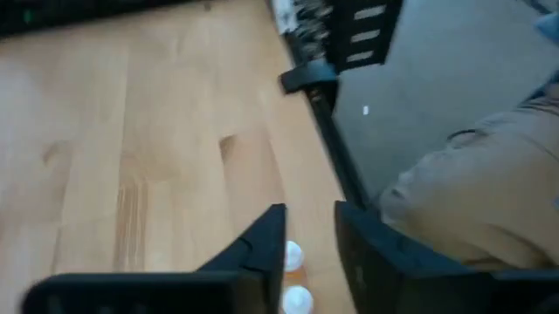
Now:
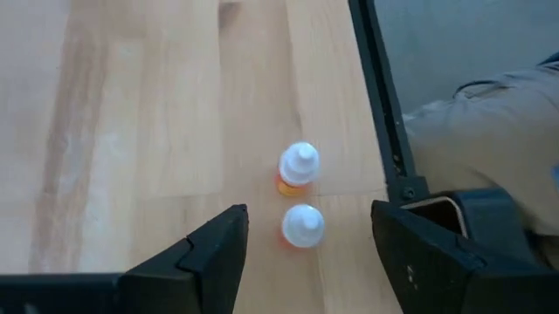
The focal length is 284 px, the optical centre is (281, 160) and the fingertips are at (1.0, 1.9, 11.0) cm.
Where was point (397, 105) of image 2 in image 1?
[363, 188]
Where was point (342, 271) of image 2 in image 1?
out of view
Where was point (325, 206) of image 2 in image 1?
[315, 283]
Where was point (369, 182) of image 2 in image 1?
[335, 256]
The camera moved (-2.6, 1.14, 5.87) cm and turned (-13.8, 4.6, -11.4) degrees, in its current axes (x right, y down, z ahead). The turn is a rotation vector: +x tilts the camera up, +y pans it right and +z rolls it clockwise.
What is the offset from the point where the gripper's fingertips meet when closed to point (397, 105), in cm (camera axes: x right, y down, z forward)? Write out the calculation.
Same point in image 1: (363, 188)
Lens distortion: small
Without the rotation = (363, 188) rotated by (13.8, -4.6, 11.4) degrees = (339, 133)
Disparity in x = 339 - 397 = -58 px
Pixels from centre = 339 - 281 = 58 px
Depth = (focal length * move right - pixels from centre * move ahead) / disparity = (284 * (-2.6) - 58 * 5.87) / (-58) = (-738.4 - 340.46) / (-58) = -1078.86 / (-58) = 18.6 cm
Right of the camera = (x - centre x) * depth / focal length = (397 - 281) * 18.6 / 284 = 7.6 cm
Down from the camera = (y - centre y) * depth / focal length = (105 - 160) * 18.6 / 284 = -3.6 cm
Offset = (right, down, depth) - fingertips = (7.6, -3.6, 18.6) - (1.0, 1.9, 11.0) = (6.6, -5.5, 7.6) cm
Between the fingers? no
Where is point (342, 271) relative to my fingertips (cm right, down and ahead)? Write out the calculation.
Same point in image 1: out of view, so can't triangulate
Estimated depth ~ 14.6 cm
Right of the camera = (x - centre x) * depth / focal length = (342 - 281) * 14.6 / 284 = 3.1 cm
Down from the camera = (y - centre y) * depth / focal length = (271 - 160) * 14.6 / 284 = 5.7 cm
Offset = (right, down, depth) - fingertips = (3.1, 5.7, 14.6) - (1.0, 1.9, 11.0) = (2.1, 3.8, 3.6) cm
Between the fingers? no
